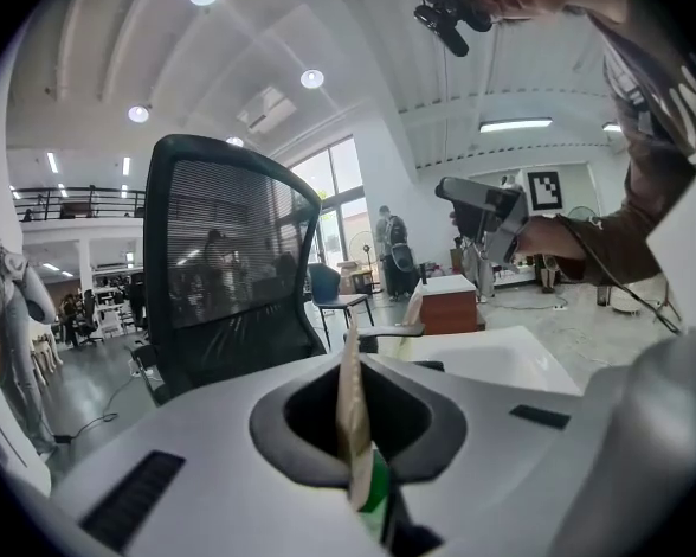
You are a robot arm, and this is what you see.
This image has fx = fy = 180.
Looking through the camera, pixel column 371, row 190 is about 4.04 meters away.
From where the picture was taken, pixel column 373, row 147 is about 3.78 meters away.
Out of pixel column 337, row 192 and pixel column 287, row 325, the one further from the camera is pixel column 337, row 192.
The vector from pixel column 371, row 190 to pixel column 373, row 147 has a length of 1.13 meters.
Pixel column 462, row 204 lies at roughly 0.23 meters from the camera.
Checking pixel column 274, row 225 against pixel column 380, row 206, the one with less depth is pixel column 274, row 225.
